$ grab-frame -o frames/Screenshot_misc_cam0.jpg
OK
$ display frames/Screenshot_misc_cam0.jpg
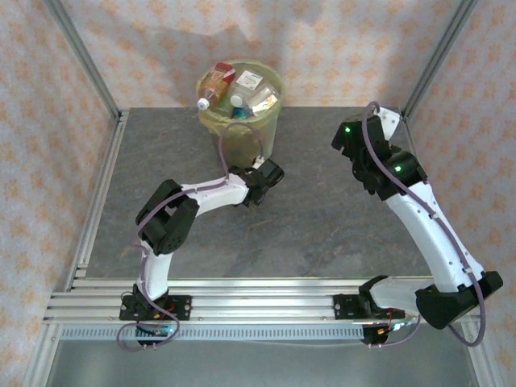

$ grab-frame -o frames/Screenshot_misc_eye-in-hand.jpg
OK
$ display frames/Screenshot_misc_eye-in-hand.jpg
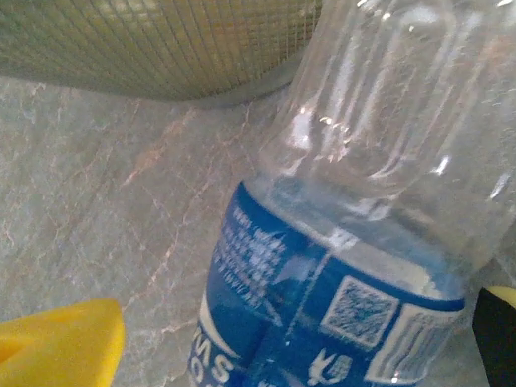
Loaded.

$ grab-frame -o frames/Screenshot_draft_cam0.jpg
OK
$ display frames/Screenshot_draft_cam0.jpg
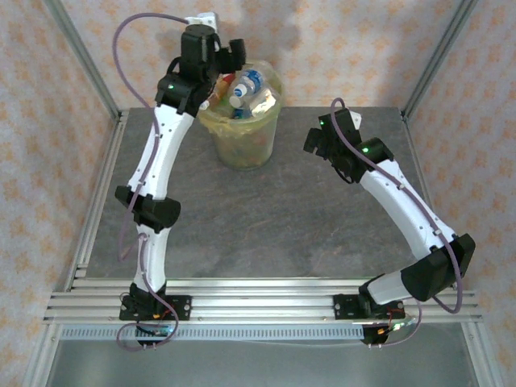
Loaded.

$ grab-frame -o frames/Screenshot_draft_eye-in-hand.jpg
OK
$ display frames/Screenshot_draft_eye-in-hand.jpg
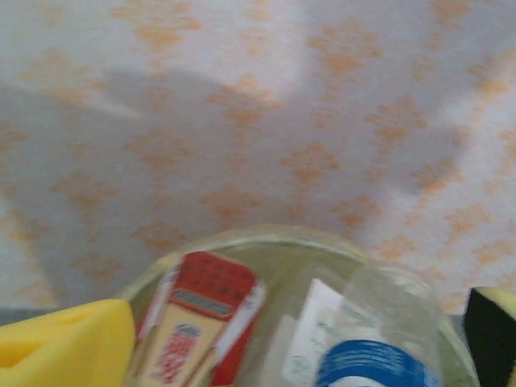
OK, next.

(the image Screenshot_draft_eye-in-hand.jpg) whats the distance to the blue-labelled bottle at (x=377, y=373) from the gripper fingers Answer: 4.6 inches
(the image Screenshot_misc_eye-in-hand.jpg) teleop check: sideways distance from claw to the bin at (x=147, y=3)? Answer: left 1.4 inches
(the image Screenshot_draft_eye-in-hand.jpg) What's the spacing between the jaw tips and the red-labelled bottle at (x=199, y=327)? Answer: 5.7 inches
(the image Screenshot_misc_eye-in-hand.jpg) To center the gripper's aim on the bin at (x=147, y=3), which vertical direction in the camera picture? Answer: up
